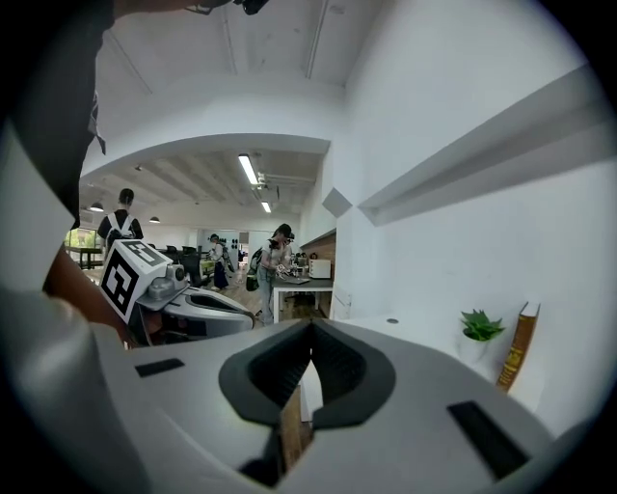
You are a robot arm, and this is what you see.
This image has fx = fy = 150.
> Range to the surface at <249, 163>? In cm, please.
The camera is 245.9 cm from the surface at <249, 163>.
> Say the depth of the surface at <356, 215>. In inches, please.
Maybe 40.6 in.
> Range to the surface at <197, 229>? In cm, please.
Somewhere near 436.8 cm.
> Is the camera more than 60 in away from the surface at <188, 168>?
Yes
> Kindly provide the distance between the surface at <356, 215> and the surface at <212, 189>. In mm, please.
That's roughly 5134 mm.
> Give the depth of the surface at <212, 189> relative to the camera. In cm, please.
Its depth is about 418.8 cm.
